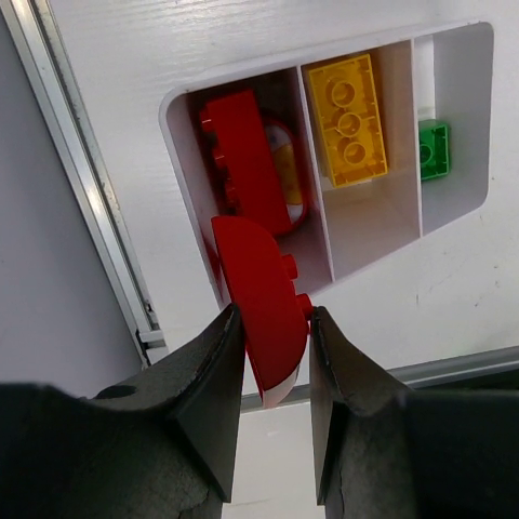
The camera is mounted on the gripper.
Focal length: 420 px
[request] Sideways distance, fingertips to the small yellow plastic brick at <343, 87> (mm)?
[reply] Approximately 29 millimetres right.
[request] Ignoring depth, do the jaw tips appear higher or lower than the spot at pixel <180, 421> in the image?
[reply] The jaw tips are higher in the image.
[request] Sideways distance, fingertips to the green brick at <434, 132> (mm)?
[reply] Approximately 88 millimetres right.
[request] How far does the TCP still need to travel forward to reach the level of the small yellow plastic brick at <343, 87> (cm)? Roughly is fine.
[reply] The small yellow plastic brick at <343, 87>: 12 centimetres.
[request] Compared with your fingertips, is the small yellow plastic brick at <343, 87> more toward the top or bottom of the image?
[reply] The small yellow plastic brick at <343, 87> is closer to the top edge than the fingertips.
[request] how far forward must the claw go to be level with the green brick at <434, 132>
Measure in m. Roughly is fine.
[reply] Around 0.14 metres to go.
